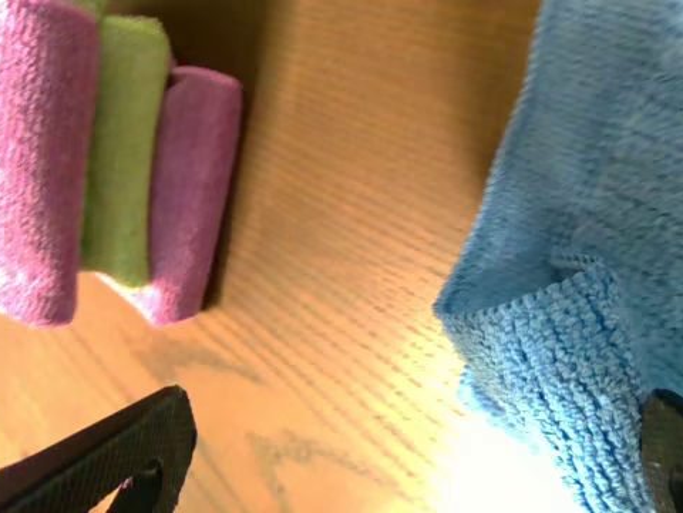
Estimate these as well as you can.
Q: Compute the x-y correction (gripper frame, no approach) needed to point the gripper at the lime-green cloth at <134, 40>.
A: left 111 mm / up 73 mm
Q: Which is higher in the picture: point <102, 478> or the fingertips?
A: the fingertips
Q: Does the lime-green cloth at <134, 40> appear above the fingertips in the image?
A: yes
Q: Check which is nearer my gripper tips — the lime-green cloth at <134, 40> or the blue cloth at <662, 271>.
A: blue cloth
